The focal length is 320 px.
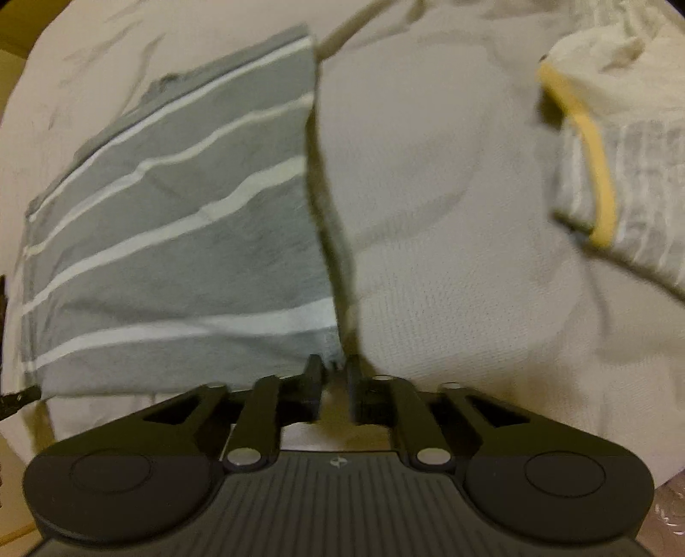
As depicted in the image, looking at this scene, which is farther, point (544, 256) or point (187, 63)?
point (187, 63)

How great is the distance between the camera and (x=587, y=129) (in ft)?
0.39

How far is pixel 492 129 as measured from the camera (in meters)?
0.17

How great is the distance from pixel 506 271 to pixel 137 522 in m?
0.18

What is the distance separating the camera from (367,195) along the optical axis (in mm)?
192

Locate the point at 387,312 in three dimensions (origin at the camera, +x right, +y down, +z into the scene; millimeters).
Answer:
(28, 10, 180)

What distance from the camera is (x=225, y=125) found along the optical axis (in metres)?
0.23

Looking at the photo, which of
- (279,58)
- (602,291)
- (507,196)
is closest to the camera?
(602,291)

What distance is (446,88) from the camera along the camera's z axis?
0.18m

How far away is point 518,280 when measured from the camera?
0.511ft

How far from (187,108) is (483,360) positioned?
0.31m

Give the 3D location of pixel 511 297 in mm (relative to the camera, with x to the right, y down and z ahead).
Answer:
(94, 2, 157)

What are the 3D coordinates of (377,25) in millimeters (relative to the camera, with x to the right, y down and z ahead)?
(32, -212, 188)

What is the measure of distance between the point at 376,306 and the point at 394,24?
0.22 meters

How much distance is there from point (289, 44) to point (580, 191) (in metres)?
0.24

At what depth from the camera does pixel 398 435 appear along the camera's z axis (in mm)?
68

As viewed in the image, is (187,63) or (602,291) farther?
(187,63)

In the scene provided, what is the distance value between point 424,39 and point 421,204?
5.86 inches

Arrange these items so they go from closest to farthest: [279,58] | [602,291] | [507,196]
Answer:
[602,291], [507,196], [279,58]

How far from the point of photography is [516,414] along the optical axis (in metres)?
0.07

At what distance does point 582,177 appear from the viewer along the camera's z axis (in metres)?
0.13

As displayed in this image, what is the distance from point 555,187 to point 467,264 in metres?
0.07

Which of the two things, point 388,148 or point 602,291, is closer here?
point 602,291
